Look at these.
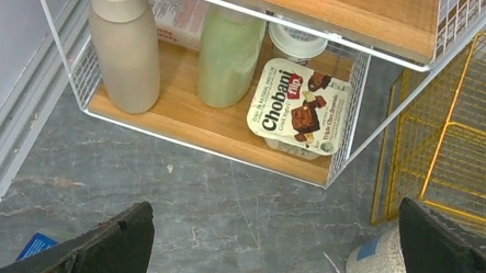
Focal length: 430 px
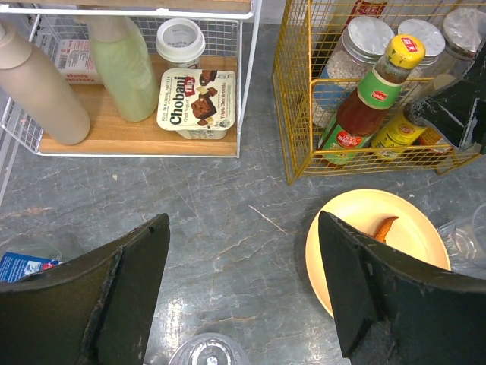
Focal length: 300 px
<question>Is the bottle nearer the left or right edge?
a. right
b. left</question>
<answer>b</answer>
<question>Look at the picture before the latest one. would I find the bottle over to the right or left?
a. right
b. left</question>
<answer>b</answer>
